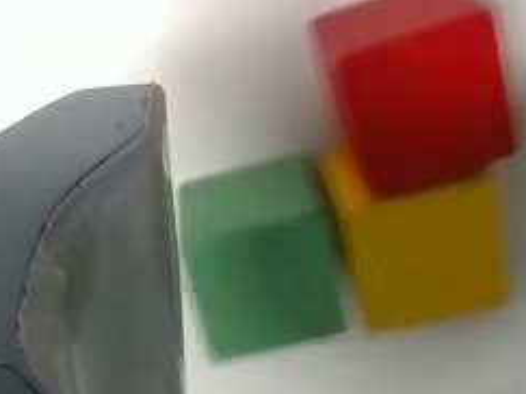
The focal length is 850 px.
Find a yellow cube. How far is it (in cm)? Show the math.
Position in the image: (425, 252)
Endpoints: (344, 244), (498, 207)
Apparent size = sqrt((498 - 344)**2 + (244 - 207)**2) = 158 px
Physical size ~ 4.1 cm
Distance = focal length * physical size / apparent size = 850 * 4.1 / 158 = 22.1 cm
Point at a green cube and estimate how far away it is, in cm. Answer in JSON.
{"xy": [260, 252], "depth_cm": 22.7}
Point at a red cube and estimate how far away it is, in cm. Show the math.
Position in the image: (410, 57)
Endpoints: (336, 113), (501, 61)
Apparent size = sqrt((501 - 336)**2 + (113 - 61)**2) = 173 px
Physical size ~ 4.1 cm
Distance = focal length * physical size / apparent size = 850 * 4.1 / 173 = 20.1 cm
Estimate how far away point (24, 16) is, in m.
0.241
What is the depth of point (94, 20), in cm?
24.1
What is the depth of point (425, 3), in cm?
21.8
